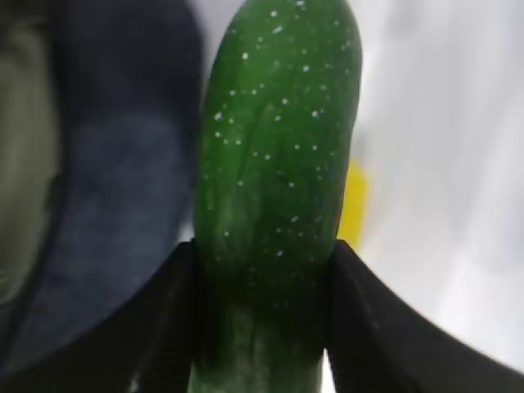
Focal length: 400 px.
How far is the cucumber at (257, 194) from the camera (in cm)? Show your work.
True span ≈ 3.8 cm
Opposite edges: (196, 186), (341, 206)
Span in pixels = √((341 - 196)² + (206 - 186)²) = 146 px
Depth = focal length × true span / span in pixels = 400 × 3.8 / 146 = 10.4 cm
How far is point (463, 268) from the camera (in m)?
0.20
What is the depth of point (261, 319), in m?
0.10
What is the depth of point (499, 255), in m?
0.20
